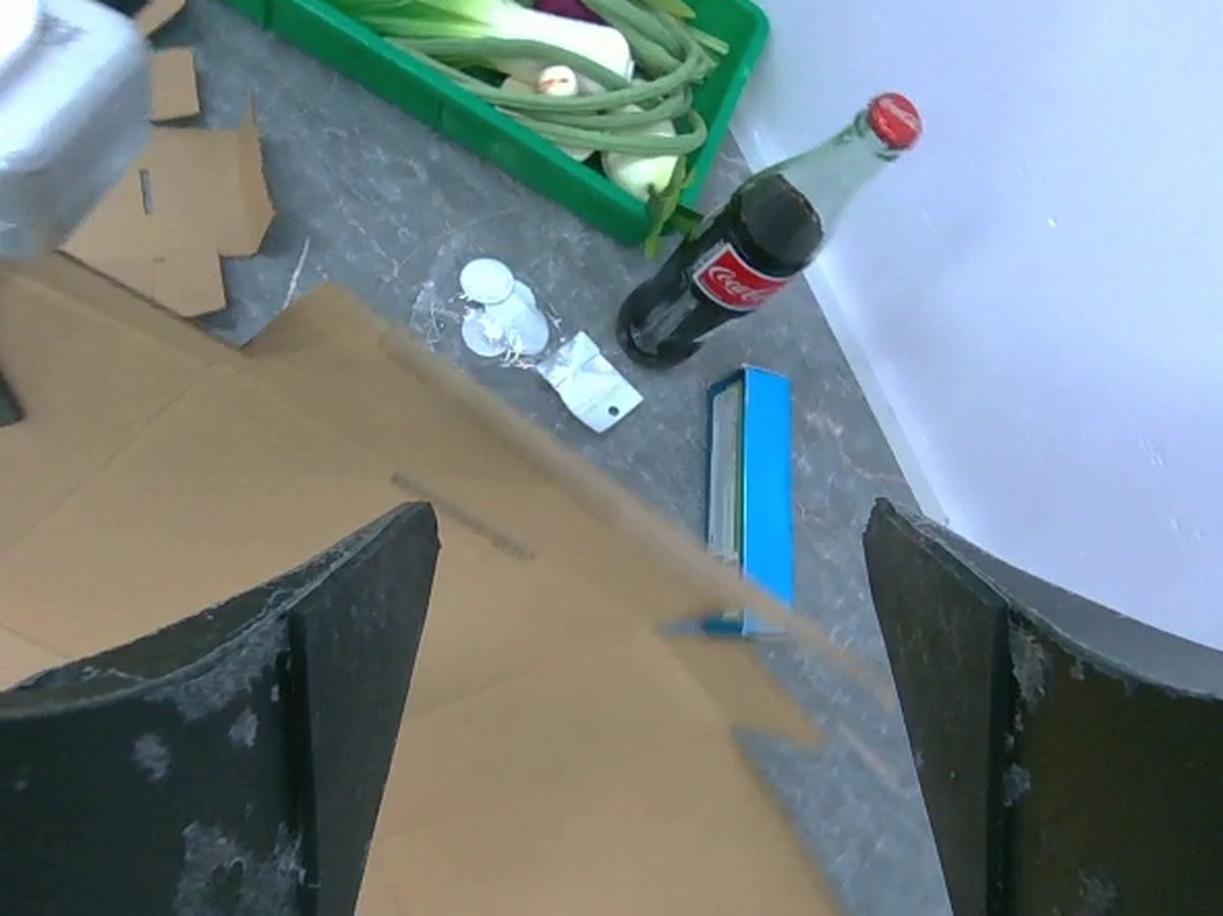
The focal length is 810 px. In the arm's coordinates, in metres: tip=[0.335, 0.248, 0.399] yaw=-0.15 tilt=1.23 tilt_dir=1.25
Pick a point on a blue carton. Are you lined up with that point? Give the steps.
Blue carton: at (753, 398)
Where the gripper would land if it went straight down: (374, 630)
Gap right in the image: about 0.236 m
Gap up in the image: about 0.158 m
Image right, in the arm's axes = (cos(yaw), sin(yaw)) = (cos(-0.15), sin(-0.15)) = (0.989, -0.149)
Image up, in the arm's axes = (-sin(yaw), cos(yaw)) = (0.149, 0.989)
Move = gap right * image right + gap up * image up = 0.236 * (0.989, -0.149) + 0.158 * (0.149, 0.989) = (0.257, 0.121) m
Target = tip + move = (0.335, 0.248) + (0.257, 0.121) = (0.592, 0.369) m
Length of the move = sqrt(0.257^2 + 0.121^2) = 0.284 m
Lined up (within 0.02 m)? 0.284 >= 0.02, so no
